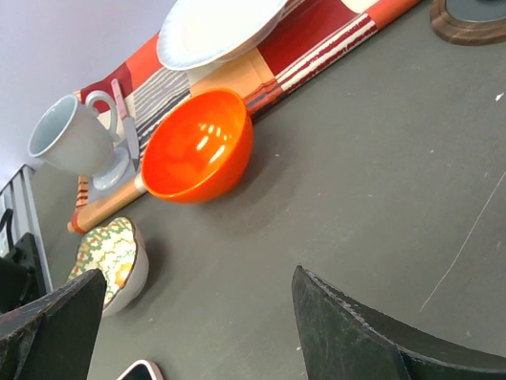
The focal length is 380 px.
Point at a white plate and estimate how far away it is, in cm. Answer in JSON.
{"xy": [205, 27], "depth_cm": 47.8}
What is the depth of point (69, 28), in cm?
59.5
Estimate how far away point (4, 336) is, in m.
0.081
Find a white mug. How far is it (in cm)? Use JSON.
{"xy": [69, 138], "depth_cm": 40.4}
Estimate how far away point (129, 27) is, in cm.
63.0
